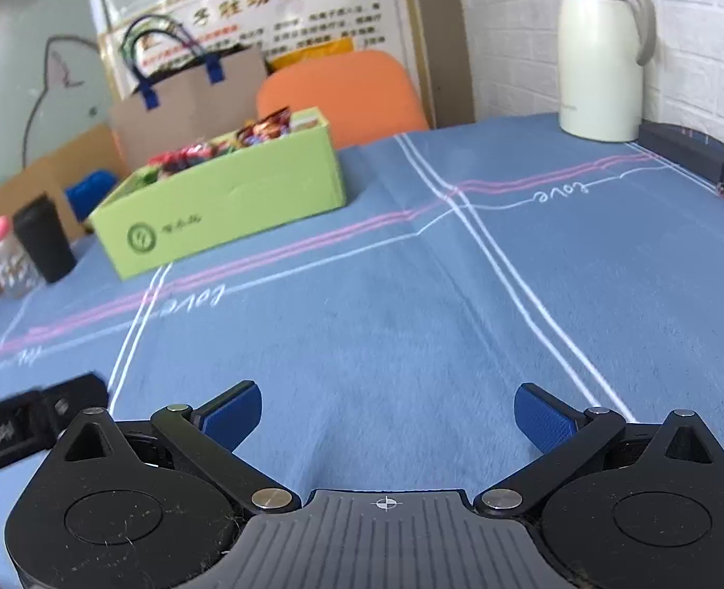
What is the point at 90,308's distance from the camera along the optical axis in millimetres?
369

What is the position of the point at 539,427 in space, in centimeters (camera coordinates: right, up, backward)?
(5.4, -4.2, -10.8)

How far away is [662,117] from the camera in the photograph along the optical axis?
0.406m

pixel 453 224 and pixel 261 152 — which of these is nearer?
pixel 453 224

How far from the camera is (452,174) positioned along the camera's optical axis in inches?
16.54

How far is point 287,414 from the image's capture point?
208mm

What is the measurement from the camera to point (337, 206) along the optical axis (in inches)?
15.84

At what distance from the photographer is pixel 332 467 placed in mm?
175

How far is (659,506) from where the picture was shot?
0.043 metres

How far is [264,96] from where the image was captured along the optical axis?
2.510 ft

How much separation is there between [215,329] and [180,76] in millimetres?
814

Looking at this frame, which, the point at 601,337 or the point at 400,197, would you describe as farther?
the point at 400,197

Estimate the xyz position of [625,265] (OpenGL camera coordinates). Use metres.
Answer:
(0.190, 0.021, -0.239)

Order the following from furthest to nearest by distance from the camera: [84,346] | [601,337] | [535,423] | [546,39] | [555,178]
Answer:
[546,39]
[555,178]
[84,346]
[601,337]
[535,423]

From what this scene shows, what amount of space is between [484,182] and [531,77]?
1.861 ft

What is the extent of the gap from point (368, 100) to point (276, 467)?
2.575 ft

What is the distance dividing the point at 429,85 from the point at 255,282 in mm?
1039

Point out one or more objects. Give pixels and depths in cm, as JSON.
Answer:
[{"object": "white thermos jug", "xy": [601, 53], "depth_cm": 36.7}, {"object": "light-green cardboard box", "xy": [216, 206], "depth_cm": 37.7}, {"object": "dark flat bar", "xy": [688, 148], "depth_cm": 33.2}]
